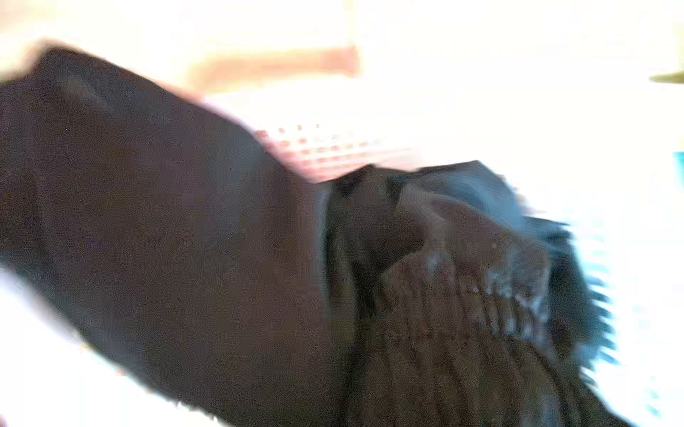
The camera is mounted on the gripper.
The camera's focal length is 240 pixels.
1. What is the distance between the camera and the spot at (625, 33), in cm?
27.0 centimetres
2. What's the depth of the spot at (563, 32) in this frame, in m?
0.263 metres
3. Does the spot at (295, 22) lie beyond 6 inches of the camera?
yes
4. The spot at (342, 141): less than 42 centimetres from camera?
yes
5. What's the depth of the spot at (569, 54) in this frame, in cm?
26.3 centimetres
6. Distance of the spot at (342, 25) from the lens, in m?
0.237 metres
